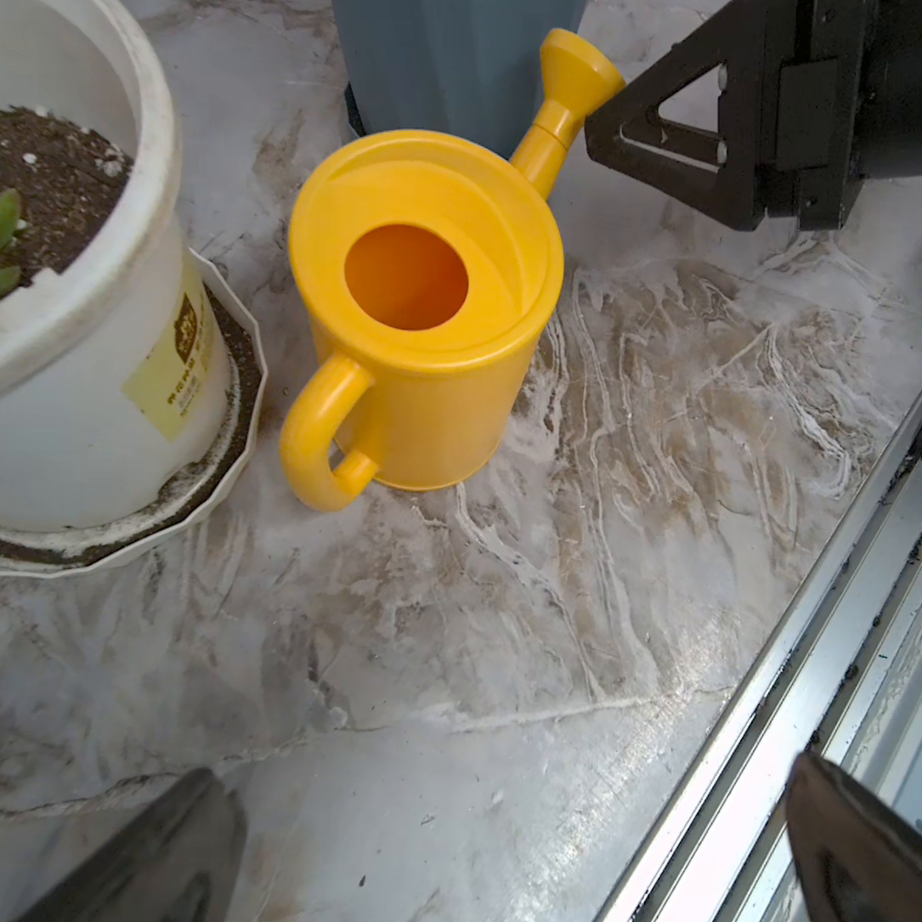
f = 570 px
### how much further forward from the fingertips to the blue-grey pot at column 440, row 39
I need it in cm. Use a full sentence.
In the gripper's forward direction, the gap from the tips to the blue-grey pot at column 440, row 39 measures 24 centimeters.

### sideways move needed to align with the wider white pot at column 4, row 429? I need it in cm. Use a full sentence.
The lateral offset of the wider white pot at column 4, row 429 from the gripper fingertips is 14 centimeters left.

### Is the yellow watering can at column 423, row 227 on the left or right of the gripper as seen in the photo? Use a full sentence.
Horizontally, the yellow watering can at column 423, row 227 is offset from the gripper to the left.

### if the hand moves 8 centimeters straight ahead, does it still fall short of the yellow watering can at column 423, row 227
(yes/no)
yes

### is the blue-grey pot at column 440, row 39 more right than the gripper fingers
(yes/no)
no

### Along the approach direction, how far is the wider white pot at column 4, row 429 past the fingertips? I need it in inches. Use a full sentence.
The remaining forward travel before the fingers are even with the wider white pot at column 4, row 429 is 3 inches.

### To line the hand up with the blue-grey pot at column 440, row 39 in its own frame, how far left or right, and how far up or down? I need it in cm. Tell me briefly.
Go 3 centimeters left and 13 centimeters up.

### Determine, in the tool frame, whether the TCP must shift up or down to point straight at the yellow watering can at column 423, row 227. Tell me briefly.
You'd move up.

